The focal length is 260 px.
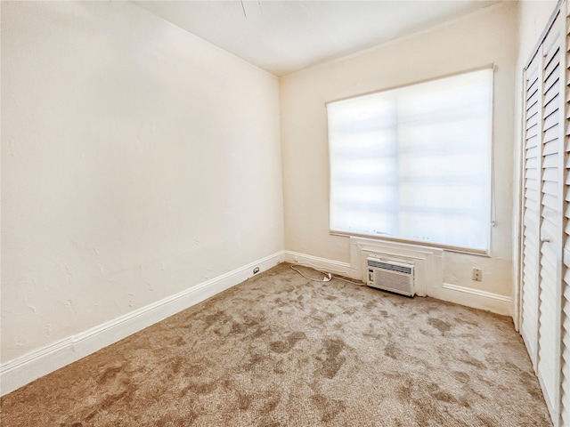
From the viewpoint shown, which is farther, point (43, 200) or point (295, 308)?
point (295, 308)

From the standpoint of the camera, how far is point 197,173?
2.58 metres

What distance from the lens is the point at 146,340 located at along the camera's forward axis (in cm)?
204

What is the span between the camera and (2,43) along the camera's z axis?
1492 mm

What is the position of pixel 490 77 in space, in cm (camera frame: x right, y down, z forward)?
(170, -113, 218)

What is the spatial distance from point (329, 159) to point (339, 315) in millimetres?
1797

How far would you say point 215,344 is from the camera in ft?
6.38

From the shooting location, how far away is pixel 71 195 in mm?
1779

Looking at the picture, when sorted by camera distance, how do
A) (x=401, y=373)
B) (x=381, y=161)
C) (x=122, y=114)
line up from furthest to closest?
(x=381, y=161) > (x=122, y=114) > (x=401, y=373)

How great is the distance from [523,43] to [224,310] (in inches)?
123

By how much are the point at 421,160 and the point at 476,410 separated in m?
1.98

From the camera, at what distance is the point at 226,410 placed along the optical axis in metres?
1.38

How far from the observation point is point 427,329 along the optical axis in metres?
2.06

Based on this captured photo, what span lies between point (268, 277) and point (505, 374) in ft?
7.30

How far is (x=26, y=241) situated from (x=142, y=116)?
1.18 metres

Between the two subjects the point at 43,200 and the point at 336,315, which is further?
the point at 336,315

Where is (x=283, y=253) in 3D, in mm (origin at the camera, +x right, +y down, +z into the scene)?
(-19, 578, 3746)

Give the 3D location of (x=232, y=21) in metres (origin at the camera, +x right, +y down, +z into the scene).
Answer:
(-0.46, -1.67, 2.29)

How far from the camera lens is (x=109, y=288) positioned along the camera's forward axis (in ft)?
6.53

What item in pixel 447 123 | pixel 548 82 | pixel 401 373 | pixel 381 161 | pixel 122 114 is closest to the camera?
pixel 548 82

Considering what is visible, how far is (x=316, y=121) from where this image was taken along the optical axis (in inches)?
128

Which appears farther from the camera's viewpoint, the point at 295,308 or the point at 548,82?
the point at 295,308

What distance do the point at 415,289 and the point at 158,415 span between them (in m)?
2.33
